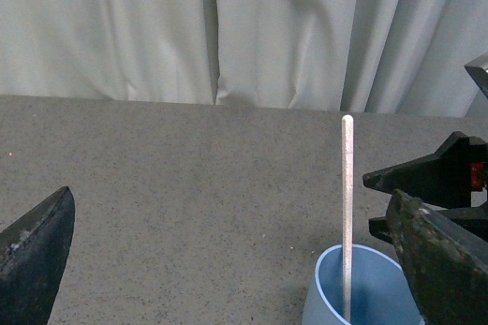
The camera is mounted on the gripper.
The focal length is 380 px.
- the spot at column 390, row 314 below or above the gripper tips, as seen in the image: Below
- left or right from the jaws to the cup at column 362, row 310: Right
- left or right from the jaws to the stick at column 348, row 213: Right
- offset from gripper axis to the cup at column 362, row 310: Right by 14 cm / down by 23 cm
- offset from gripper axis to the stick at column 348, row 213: Right by 11 cm / down by 13 cm
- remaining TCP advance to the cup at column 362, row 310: 13 cm
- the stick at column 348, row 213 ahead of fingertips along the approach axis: 13 cm
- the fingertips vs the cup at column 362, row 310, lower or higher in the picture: Higher
